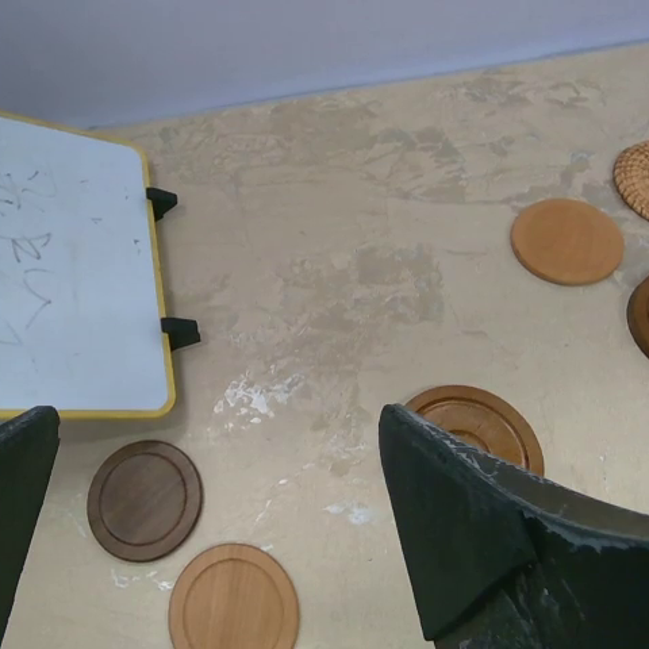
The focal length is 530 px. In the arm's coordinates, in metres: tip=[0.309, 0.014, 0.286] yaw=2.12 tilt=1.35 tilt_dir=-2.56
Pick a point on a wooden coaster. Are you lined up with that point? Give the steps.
Wooden coaster: pixel (234, 601)
Going straight down, the gripper lands at: (281, 545)
Error right in the image ≈ -0.034 m
Error up in the image ≈ -0.036 m
Image right, in the arm's axes = (cos(yaw), sin(yaw)) = (cos(2.12), sin(2.12)) = (-0.522, 0.853)
Image up, in the arm's axes = (-sin(yaw), cos(yaw)) = (-0.853, -0.522)
Move = error right × image right + error up × image up = -0.034 × (-0.522, 0.853) + (-0.036) × (-0.853, -0.522) = (0.048, -0.010) m
New position = tip + move = (0.309, 0.014) + (0.048, -0.010) = (0.357, 0.004) m
Distance to move = √(0.048² + (-0.010)²) = 0.049 m
Lined up (within 0.02 m)? 0.049 ≥ 0.02, so no
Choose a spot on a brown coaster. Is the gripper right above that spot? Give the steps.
Brown coaster: pixel (145, 503)
Going straight down, the gripper lands at: (281, 545)
Error right in the image ≈ -0.102 m
Error up in the image ≈ 0.031 m
Image right, in the arm's axes = (cos(yaw), sin(yaw)) = (cos(2.12), sin(2.12)) = (-0.522, 0.853)
Image up, in the arm's axes = (-sin(yaw), cos(yaw)) = (-0.853, -0.522)
Move = error right × image right + error up × image up = -0.102 × (-0.522, 0.853) + 0.031 × (-0.853, -0.522) = (0.027, -0.103) m
New position = tip + move = (0.309, 0.014) + (0.027, -0.103) = (0.336, -0.089) m
Distance to move = √(0.027² + (-0.103)²) = 0.106 m
Lined up (within 0.02 m)? 0.106 ≥ 0.02, so no
